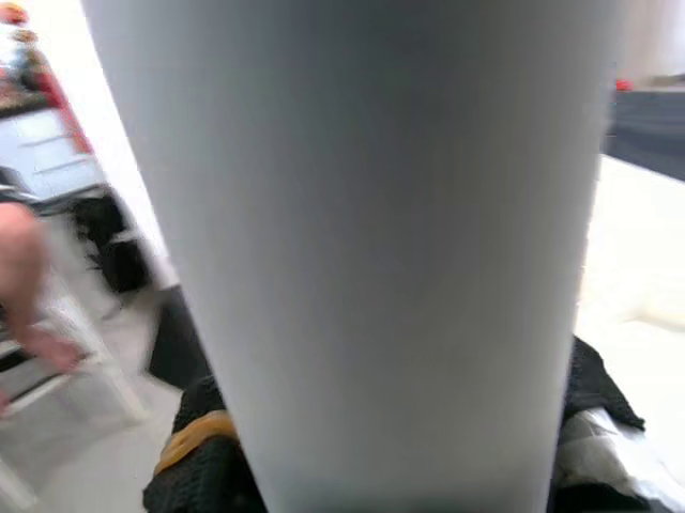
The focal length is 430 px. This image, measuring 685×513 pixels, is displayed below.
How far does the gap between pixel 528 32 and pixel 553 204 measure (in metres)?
0.02

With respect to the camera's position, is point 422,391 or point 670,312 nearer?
point 422,391

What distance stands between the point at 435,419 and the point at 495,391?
0.034 feet

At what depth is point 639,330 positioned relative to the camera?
0.26m

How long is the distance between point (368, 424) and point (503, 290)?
0.095ft

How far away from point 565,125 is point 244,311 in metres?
0.05

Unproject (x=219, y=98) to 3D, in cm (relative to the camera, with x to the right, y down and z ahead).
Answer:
(-1.5, -1.8, 5.3)

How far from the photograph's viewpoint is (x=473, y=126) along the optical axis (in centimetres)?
5.3

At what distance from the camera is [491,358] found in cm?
6.5

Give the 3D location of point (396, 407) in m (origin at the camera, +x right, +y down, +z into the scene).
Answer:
(0.008, 0.024, 0.066)

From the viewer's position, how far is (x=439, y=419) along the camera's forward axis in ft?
0.22

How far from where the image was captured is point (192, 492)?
0.213ft

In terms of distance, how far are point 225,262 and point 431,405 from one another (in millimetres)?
38

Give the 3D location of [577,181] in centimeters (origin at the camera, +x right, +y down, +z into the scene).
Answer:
(3.3, -1.0, 6.0)

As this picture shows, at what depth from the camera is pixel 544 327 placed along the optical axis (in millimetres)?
67

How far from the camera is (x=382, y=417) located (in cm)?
6.6

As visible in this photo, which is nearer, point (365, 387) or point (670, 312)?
point (365, 387)

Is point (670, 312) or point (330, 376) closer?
point (330, 376)

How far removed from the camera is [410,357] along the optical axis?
6.2 centimetres

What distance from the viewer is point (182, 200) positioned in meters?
0.06
